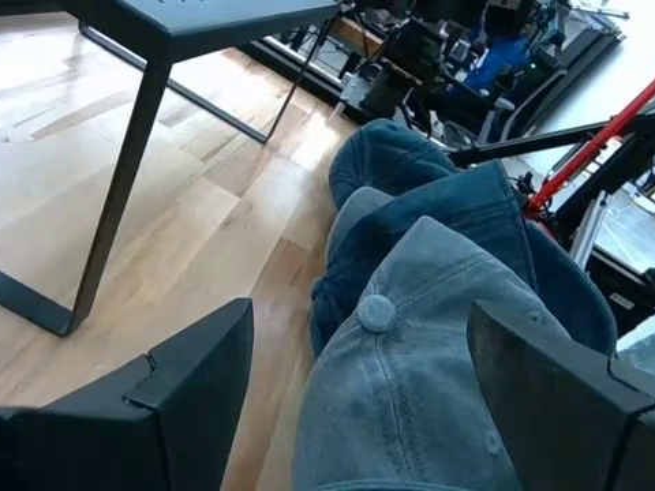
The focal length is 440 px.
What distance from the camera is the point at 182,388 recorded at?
65 mm

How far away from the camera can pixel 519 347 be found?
8.2 cm

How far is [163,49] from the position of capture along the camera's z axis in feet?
0.47

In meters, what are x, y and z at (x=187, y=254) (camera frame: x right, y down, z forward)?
(-0.088, 0.006, 0.278)

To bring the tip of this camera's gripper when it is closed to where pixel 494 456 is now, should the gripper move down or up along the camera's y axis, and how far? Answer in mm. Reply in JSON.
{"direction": "down", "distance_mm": 49}

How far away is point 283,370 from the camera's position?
251 millimetres

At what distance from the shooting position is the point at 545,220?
723mm

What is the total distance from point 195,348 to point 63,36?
1.424 ft

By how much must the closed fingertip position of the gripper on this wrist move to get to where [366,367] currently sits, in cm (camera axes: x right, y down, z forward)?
(0.5, 2.4, 4.9)

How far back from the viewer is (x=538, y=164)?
2.520 ft

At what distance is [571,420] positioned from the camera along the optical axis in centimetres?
6.8

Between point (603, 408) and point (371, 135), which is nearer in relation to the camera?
point (603, 408)

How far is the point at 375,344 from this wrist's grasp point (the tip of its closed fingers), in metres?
0.06

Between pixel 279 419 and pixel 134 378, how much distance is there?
176 mm

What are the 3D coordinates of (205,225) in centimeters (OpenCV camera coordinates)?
(-8.5, -1.4, 30.6)

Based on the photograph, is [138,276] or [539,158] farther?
[539,158]

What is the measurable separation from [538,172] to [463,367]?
713mm

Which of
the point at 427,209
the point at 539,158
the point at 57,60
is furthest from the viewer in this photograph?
the point at 539,158

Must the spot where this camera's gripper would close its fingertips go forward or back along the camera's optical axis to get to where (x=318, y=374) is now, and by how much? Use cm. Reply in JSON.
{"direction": "forward", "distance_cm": 5.7}

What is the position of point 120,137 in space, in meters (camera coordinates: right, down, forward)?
(-0.156, -0.082, 0.330)

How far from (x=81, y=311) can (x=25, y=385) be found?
0.04 m

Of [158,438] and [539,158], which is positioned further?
[539,158]

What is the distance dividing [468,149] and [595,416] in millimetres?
713

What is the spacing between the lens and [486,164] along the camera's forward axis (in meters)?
0.29

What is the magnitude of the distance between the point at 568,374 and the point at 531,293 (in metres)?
0.13

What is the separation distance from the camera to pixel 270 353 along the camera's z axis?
0.836 ft

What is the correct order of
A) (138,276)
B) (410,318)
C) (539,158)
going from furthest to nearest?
(539,158) → (138,276) → (410,318)
